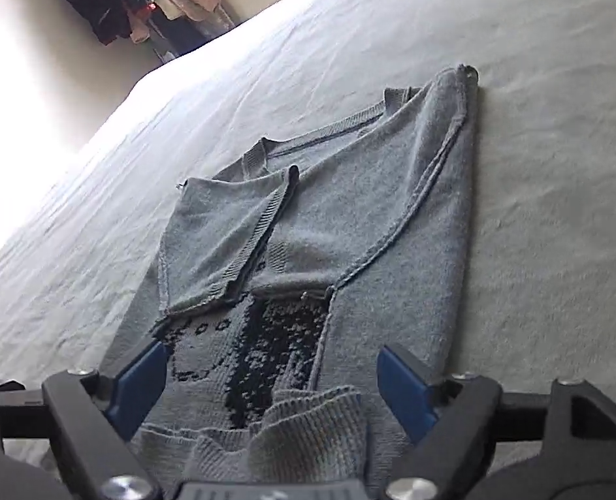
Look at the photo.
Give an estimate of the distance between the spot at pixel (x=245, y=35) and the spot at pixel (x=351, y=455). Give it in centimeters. 129.0 centimeters
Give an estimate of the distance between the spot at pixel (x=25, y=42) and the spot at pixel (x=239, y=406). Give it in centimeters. 241.1 centimeters
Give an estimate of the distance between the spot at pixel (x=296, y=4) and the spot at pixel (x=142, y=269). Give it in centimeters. 92.8 centimeters
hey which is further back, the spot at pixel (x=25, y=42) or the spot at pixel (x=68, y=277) the spot at pixel (x=25, y=42)
